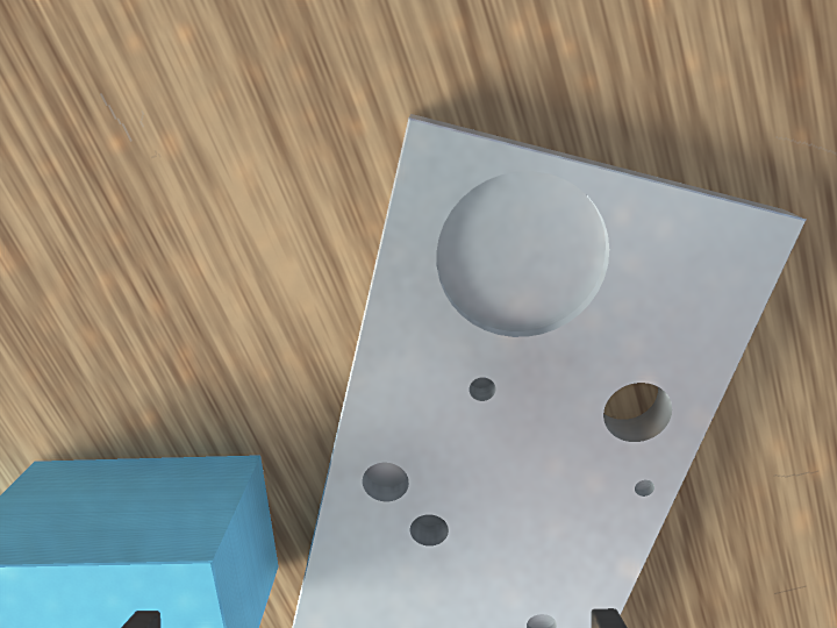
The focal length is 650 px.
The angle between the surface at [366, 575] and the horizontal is 0 degrees.
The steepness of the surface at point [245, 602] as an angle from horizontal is 90 degrees.
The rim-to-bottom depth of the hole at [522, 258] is 0.2 in.
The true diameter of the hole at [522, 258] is 2.0 in.
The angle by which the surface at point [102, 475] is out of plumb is 0 degrees.
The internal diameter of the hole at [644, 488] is 0.3 in.
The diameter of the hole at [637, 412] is 0.9 in.
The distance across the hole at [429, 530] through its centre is 0.5 in.
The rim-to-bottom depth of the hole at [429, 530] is 0.4 in.
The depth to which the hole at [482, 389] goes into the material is 0.4 in.
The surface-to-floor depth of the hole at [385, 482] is 0.3 in.
